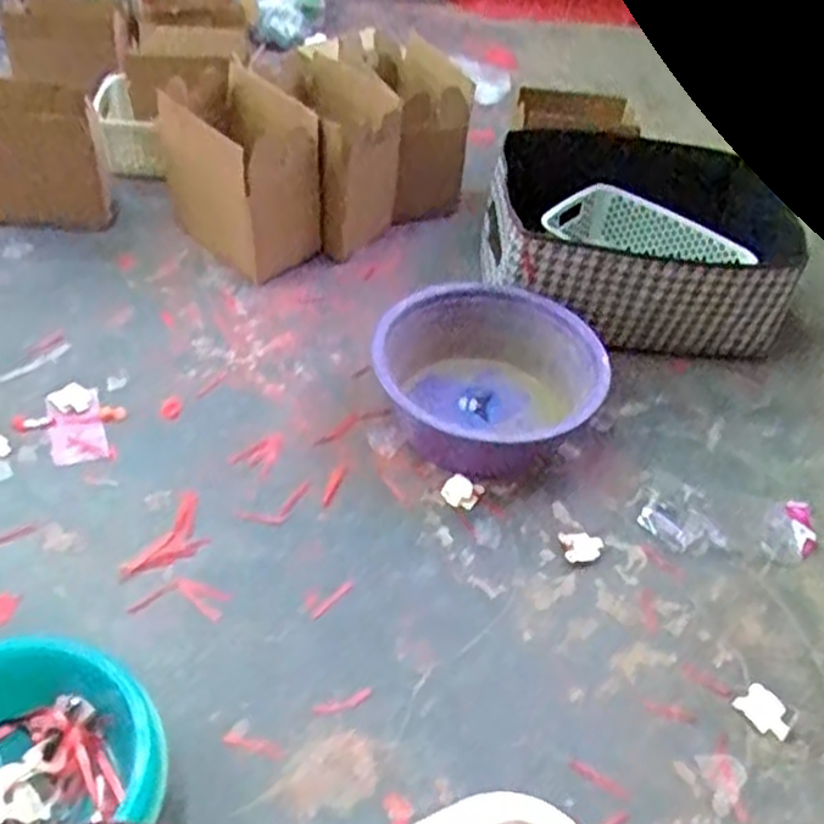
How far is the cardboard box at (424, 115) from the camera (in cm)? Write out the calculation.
Edge pixels: (371, 26), (434, 218)
True size ≈ 33.4 cm
Size in pixels = √((434 - 371)² + (218 - 26)²) = 202 px
Focal length ≈ 880 px
Distance from the camera = focal length × true size / size in pixels = 880 × 33.4 / 202 = 145.5 cm
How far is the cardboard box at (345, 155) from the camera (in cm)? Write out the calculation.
Edge pixels: (299, 49), (370, 242)
True size ≈ 33.0 cm
Size in pixels = √((370 - 299)² + (242 - 49)²) = 206 px
Distance from the camera = focal length × true size / size in pixels = 880 × 33.0 / 206 = 141.0 cm
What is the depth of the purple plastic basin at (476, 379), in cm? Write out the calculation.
Edge pixels: (372, 369), (611, 369)
True size ≈ 31.0 cm
Size in pixels = 611 - 372 = 239 px
Distance from the camera = focal length × true size / size in pixels = 880 × 31.0 / 239 = 114.1 cm
